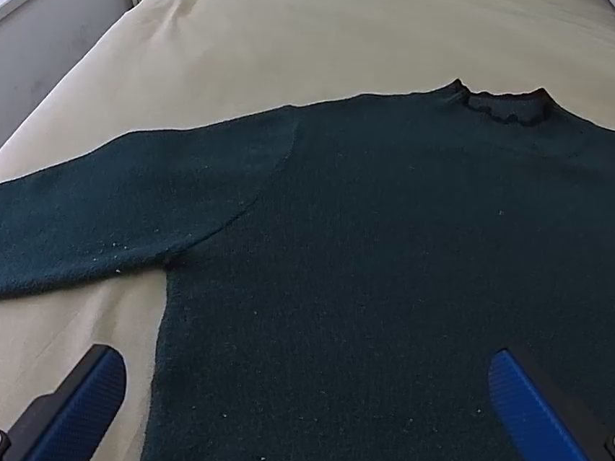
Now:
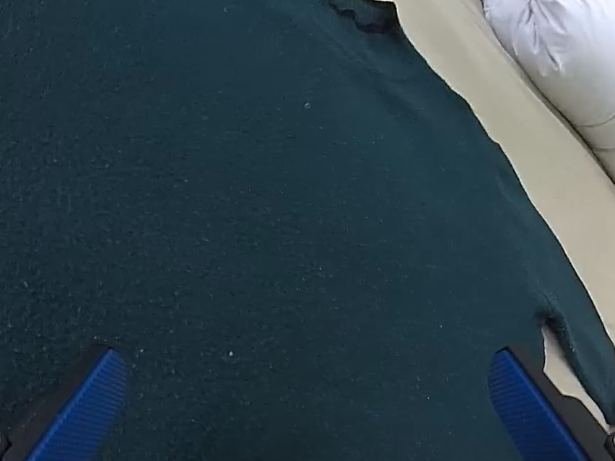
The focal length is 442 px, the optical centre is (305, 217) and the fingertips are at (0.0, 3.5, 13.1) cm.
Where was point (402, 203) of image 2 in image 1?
[603, 257]
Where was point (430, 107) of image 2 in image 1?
[609, 160]
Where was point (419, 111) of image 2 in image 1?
[599, 170]
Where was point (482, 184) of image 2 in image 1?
out of view
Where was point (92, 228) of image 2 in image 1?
[362, 348]
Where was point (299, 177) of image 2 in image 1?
[507, 269]
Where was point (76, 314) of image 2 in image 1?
[361, 404]
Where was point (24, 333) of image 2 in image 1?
[325, 422]
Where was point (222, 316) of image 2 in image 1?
[466, 385]
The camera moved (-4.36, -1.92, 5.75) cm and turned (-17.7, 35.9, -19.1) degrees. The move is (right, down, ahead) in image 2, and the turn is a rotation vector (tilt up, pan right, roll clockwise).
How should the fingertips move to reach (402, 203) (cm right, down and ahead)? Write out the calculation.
Match in image 1: (603, 257)
Lens distortion: too large to triangulate
Estimated depth ≈ 25.5 cm
Right of the camera = (x − centre x) × depth ÷ focal length = (402 − 305) × 25.5 ÷ 442 = 5.6 cm
Down from the camera = (y − centre y) × depth ÷ focal length = (203 − 217) × 25.5 ÷ 442 = -0.8 cm
Offset = (right, down, depth) − fingertips = (5.6, -0.8, 25.5) − (0.0, 3.5, 13.1) = (5.6, -4.3, 12.4) cm
Between the fingers? no
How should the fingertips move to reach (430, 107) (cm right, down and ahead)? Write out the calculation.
Match in image 1: (609, 160)
Lens distortion: too large to triangulate
Estimated depth ≈ 33.0 cm
Right of the camera ≈ 9.8 cm
Down from the camera ≈ -8.7 cm
Offset = (right, down, depth) − fingertips = (9.8, -8.7, 33.0) − (0.0, 3.5, 13.1) = (9.8, -12.2, 19.9) cm
Between the fingers? no
